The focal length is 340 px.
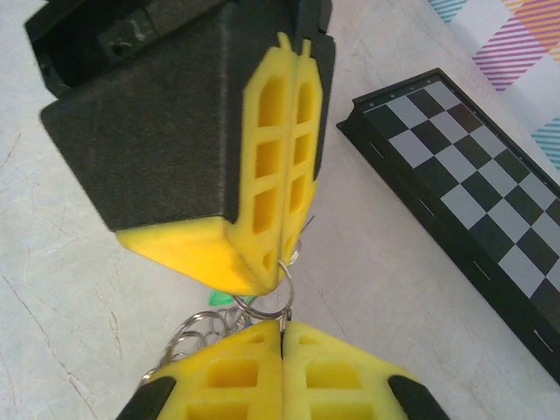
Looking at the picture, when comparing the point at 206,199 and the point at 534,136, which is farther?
the point at 534,136

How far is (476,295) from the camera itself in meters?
0.35

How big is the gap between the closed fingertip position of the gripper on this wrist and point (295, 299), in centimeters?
19.8

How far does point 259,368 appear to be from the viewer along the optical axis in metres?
0.07

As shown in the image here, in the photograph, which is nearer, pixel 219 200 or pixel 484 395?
pixel 219 200

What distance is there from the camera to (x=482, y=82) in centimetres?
56.6

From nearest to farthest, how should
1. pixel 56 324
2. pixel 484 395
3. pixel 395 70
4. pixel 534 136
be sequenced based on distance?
pixel 56 324 < pixel 484 395 < pixel 395 70 < pixel 534 136

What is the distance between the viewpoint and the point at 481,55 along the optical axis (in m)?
0.59

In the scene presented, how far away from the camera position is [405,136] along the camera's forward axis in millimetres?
370

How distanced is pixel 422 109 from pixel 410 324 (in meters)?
0.25

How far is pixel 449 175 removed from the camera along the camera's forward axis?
0.36 meters

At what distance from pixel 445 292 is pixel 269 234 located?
0.31 metres

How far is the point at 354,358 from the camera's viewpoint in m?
0.07

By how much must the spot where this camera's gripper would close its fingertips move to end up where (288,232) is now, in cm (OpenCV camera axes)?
(0.2, -2.9, 0.1)

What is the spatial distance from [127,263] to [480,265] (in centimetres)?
32.2

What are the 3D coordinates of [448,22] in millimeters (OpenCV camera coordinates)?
(322, -353, 637)

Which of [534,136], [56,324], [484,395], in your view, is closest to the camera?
[56,324]

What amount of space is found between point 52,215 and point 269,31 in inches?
10.31

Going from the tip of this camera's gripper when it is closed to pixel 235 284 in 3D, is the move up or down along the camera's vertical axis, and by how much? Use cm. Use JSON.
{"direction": "up", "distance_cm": 1.7}

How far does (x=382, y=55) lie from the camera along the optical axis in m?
0.51

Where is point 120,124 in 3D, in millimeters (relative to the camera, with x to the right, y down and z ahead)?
(-31, -17, 68)

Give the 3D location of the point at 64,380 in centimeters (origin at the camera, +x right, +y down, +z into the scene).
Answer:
(-13.4, 10.7, 21.5)

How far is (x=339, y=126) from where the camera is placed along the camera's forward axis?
0.40 metres

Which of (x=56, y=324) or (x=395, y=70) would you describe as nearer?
(x=56, y=324)

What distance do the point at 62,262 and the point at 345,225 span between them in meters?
0.24

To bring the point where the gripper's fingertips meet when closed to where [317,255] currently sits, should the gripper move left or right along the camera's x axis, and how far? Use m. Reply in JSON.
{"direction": "right", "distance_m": 0.036}

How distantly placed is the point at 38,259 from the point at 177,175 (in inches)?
9.35
